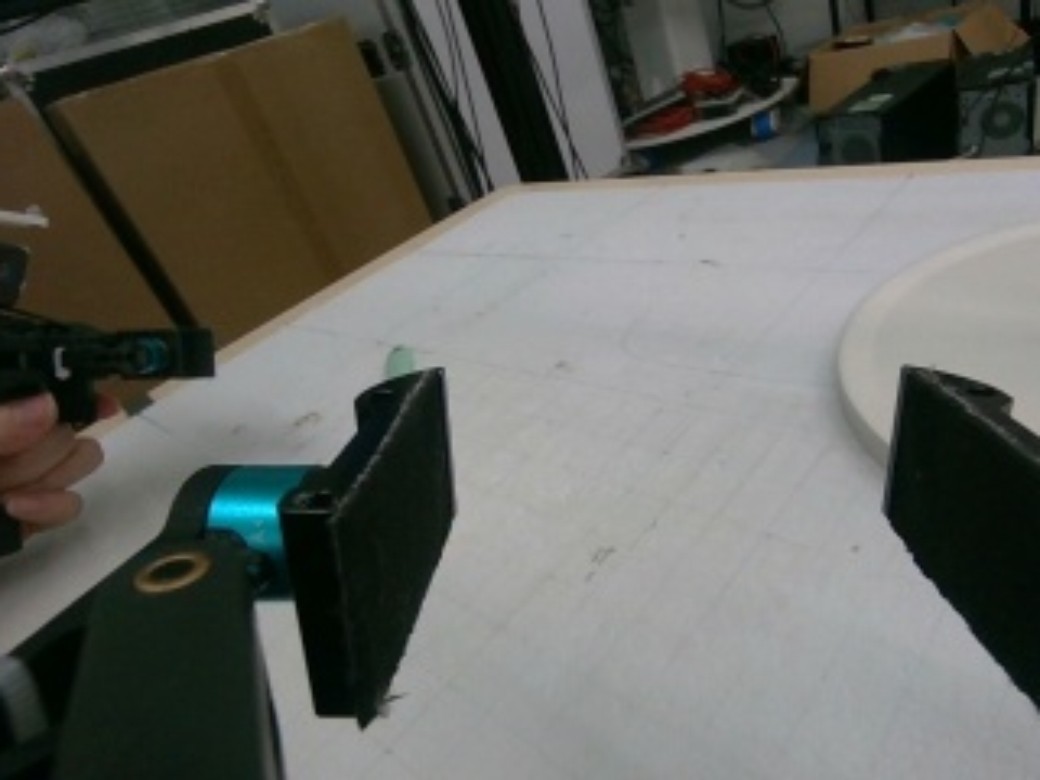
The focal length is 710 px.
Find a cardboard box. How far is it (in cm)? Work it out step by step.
Position in the image: (242, 151)
Endpoints: (133, 226), (377, 104)
Size in pixels = sqrt((377 - 133)^2 + (226 - 104)^2) = 273 px
True size ≈ 71.5 cm
Distance = focal length * true size / size in pixels = 710 * 71.5 / 273 = 186.0 cm
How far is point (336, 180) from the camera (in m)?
1.942
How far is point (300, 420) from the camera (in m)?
0.410
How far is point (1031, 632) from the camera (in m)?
0.073
